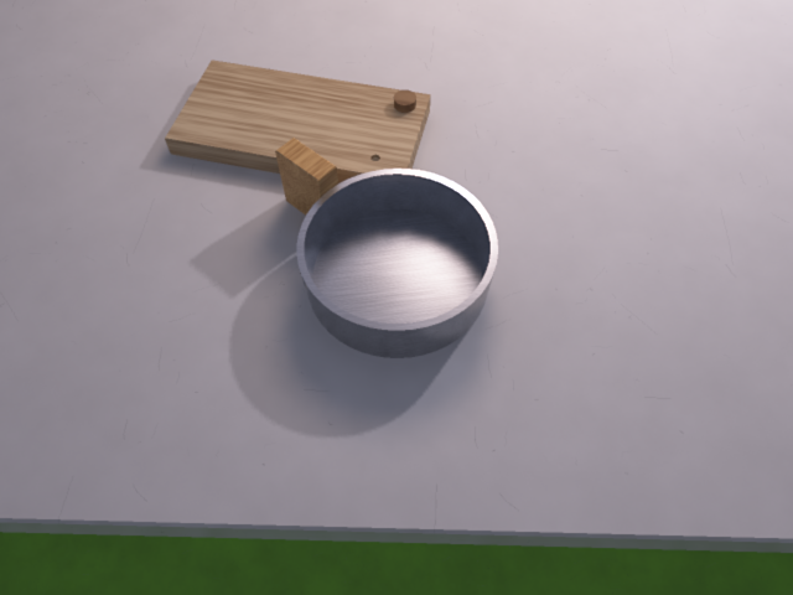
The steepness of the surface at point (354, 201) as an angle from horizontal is 87°.
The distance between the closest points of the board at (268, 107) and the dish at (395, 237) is 1.1 cm.
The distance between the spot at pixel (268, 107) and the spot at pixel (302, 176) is 11.9 cm.
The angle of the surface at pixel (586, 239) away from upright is 90°.
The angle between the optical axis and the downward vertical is 32°.
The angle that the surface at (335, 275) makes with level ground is 0°.
